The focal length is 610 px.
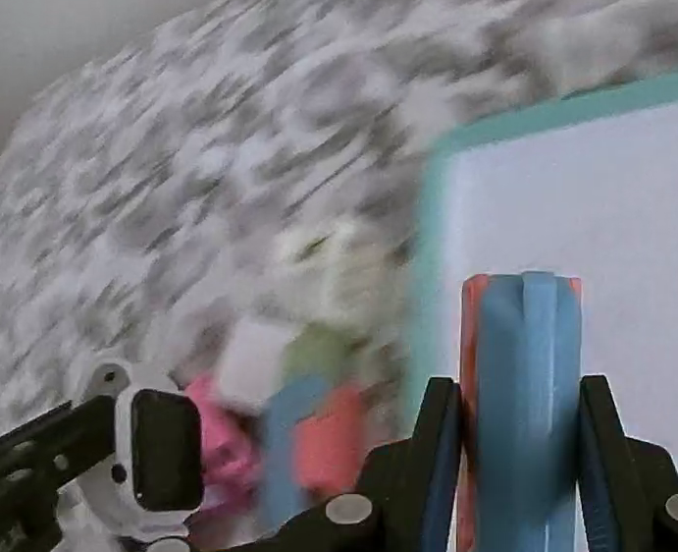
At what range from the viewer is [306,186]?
0.35m

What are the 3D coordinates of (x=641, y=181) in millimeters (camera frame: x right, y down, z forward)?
(125, -39, 227)

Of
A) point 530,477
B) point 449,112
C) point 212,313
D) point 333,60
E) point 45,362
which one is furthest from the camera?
point 45,362

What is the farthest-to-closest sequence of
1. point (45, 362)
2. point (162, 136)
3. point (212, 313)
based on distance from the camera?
1. point (162, 136)
2. point (45, 362)
3. point (212, 313)

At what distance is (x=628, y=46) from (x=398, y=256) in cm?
15.9

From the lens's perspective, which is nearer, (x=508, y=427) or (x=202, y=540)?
(x=508, y=427)

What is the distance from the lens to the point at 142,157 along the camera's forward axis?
1.671ft

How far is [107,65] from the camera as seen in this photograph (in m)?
0.72

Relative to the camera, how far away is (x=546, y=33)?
29.1cm

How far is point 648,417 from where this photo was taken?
0.19 metres

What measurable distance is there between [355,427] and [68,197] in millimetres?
456

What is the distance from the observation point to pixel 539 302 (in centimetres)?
10.1

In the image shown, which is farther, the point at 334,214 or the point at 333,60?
the point at 333,60

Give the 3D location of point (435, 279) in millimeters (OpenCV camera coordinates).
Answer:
(39, 1, 245)

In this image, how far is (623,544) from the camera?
67 mm

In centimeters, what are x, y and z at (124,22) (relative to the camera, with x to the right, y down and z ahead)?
(-30.5, -32.1, 72.3)

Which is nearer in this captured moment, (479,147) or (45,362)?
(479,147)

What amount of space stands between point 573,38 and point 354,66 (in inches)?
5.54

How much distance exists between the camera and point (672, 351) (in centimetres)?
19.1

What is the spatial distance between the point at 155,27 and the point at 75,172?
0.774 ft

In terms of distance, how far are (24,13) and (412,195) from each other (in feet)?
2.59

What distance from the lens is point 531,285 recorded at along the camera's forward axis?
0.334ft

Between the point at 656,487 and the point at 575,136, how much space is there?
203mm
